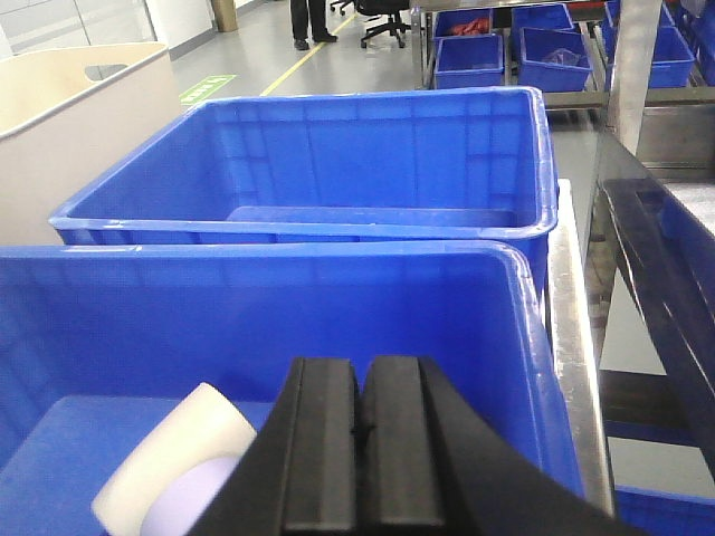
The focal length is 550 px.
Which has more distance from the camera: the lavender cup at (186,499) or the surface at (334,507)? The lavender cup at (186,499).
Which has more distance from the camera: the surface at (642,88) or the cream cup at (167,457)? The surface at (642,88).
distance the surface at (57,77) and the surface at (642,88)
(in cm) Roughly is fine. The distance is about 77 cm.
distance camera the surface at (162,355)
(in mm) That's 460 mm.
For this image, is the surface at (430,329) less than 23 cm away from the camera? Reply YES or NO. NO.
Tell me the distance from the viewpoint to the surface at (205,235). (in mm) The depth is 441 mm.
